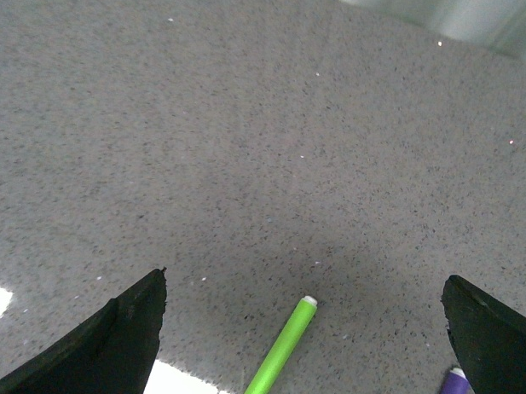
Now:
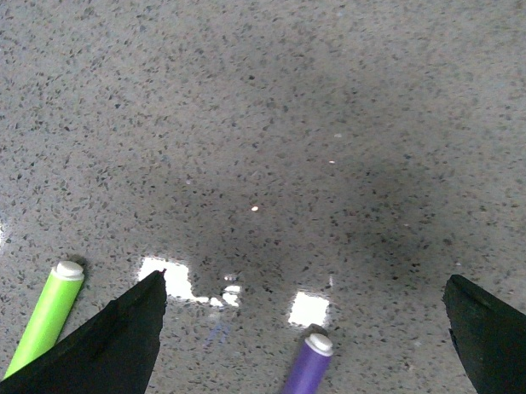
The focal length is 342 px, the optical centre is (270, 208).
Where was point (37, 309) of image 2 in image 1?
[299, 321]
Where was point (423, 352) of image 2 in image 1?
hidden
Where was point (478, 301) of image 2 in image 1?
on the gripper
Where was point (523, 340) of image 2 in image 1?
on the gripper
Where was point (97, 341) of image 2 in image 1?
on the gripper
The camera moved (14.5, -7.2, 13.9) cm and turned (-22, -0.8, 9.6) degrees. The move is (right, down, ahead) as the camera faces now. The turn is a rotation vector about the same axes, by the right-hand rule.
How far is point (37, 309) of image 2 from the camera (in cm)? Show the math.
Match in image 1: (299, 321)
Lens distortion: small
Without the rotation = (299, 321) rotated by (22, 0.8, -9.6) degrees = (309, 180)
Parallax in x = 309 - 37 = 272 px
Pixels from centre = 309 - 270 = 39 px
Depth = (focal length × move right - pixels from centre × move ahead) / parallax = (342 × 14.5 - 39 × 13.9) / 272 = (4959 - 542.1) / 272 = 4416.9 / 272 = 16.2 cm
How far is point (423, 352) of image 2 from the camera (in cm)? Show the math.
Match in image 1: hidden, so can't triangulate
Depth ≈ 17.3 cm
